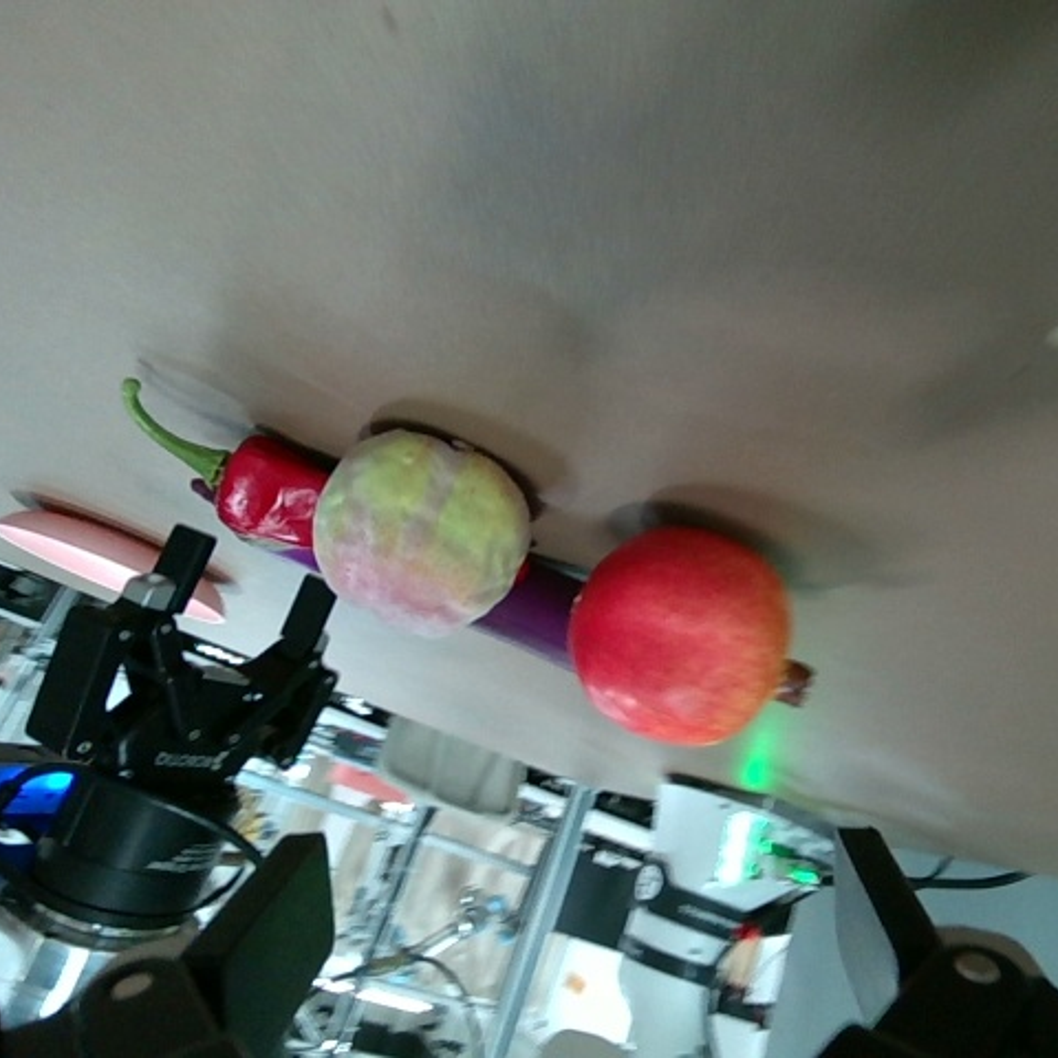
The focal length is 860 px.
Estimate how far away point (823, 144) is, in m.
0.146
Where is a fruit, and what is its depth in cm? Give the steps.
Position in the image: (422, 527)
Edge pixels: (327, 483), (514, 577)
Size in pixels = √((514 - 327)² + (577 - 483)²) = 209 px
Real size ≈ 7.3 cm
Distance = focal length × real size / size in pixels = 860 × 7.3 / 209 = 30.0 cm
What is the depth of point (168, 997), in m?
0.100
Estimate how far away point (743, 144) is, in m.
0.151
